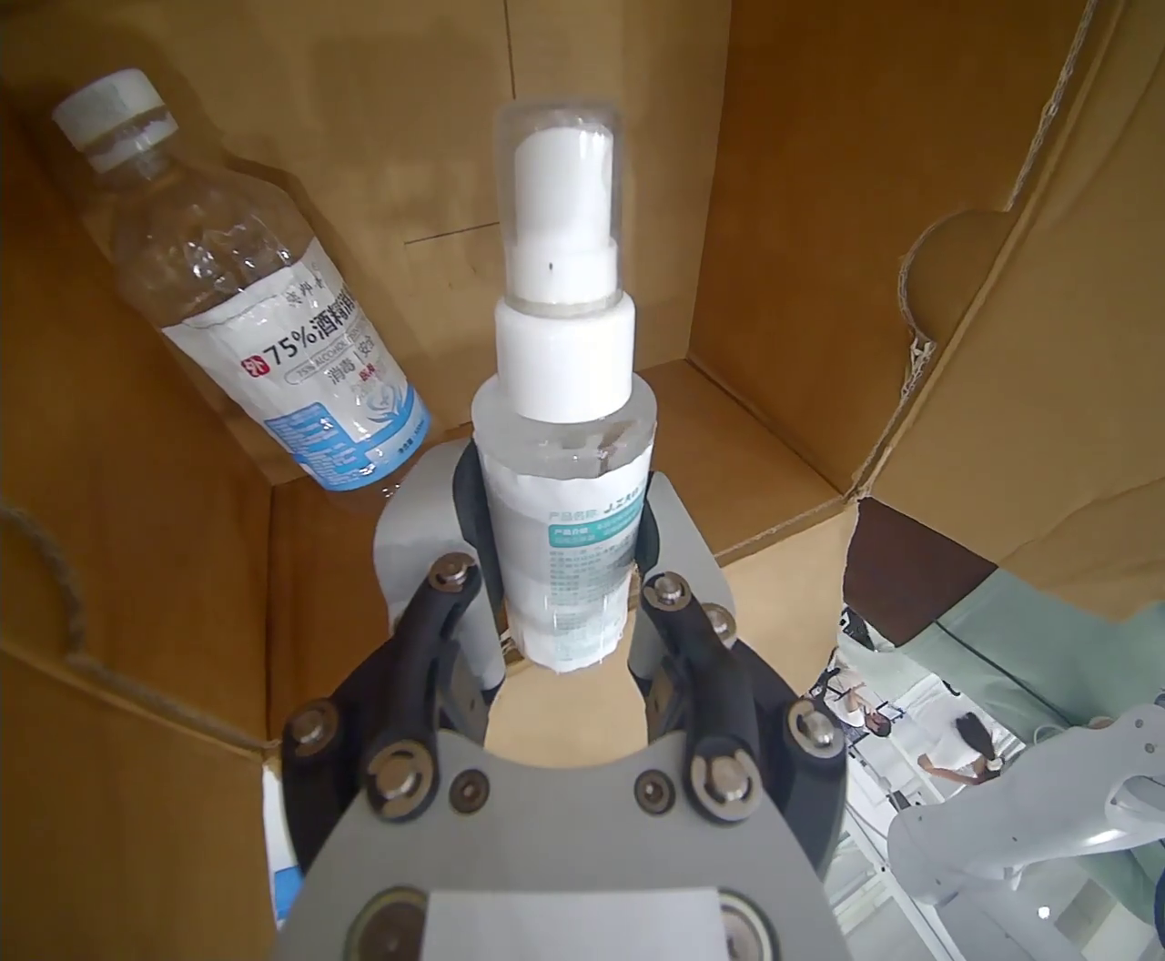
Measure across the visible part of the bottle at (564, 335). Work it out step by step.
True span ≈ 14.0 cm
Opposite edges: (564, 105), (564, 671)
Apparent span = 671 − 105 = 566 px
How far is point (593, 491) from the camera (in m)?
0.097
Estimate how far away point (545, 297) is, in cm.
8.0
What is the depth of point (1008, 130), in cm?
11.7
